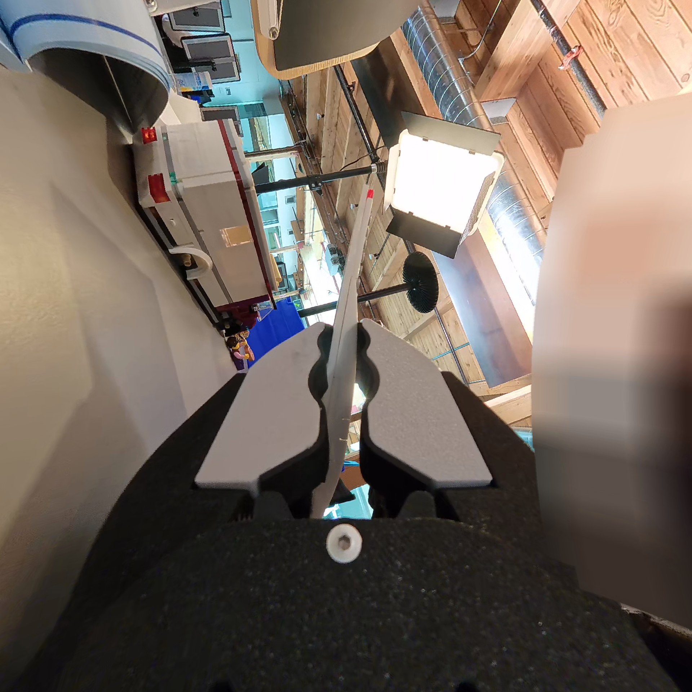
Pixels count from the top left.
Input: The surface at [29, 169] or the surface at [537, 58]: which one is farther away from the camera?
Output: surface at [537, 58]
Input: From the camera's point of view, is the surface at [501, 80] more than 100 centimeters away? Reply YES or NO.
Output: YES
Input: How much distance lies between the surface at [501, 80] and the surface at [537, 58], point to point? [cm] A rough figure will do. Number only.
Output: 28
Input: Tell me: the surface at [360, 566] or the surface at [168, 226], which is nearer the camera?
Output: surface at [360, 566]
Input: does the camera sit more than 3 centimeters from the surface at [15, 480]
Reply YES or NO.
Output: YES
